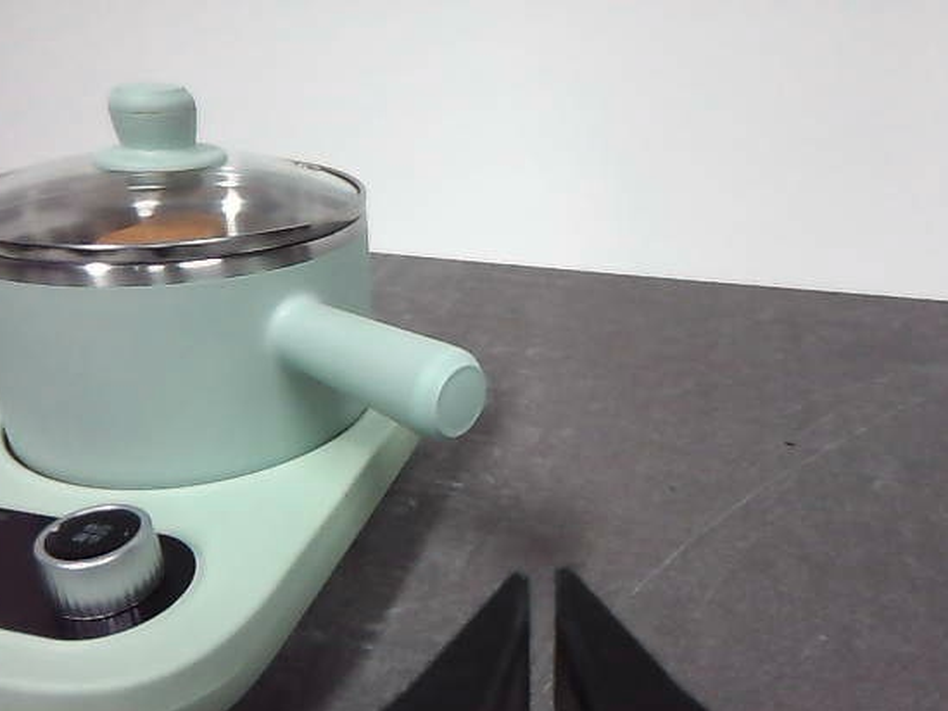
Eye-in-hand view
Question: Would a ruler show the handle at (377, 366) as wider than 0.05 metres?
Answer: no

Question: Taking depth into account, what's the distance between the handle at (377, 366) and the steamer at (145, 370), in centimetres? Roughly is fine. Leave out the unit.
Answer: 9

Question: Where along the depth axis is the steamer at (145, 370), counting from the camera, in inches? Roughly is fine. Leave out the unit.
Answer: 11

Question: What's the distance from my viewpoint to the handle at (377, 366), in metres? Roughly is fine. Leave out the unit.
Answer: 0.25

